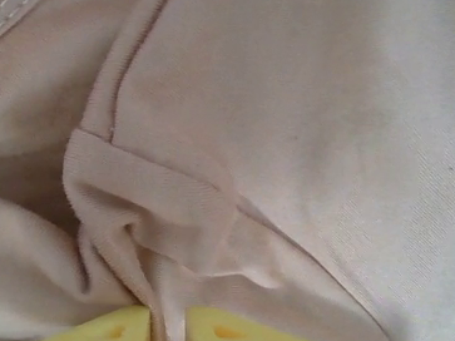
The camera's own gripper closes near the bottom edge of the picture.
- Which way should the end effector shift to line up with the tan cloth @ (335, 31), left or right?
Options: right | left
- right
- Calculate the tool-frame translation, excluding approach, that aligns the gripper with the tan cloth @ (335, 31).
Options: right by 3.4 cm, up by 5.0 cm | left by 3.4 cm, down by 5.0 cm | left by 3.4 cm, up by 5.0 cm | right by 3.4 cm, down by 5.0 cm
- right by 3.4 cm, up by 5.0 cm
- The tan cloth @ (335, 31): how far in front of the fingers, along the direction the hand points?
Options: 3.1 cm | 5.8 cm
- 3.1 cm
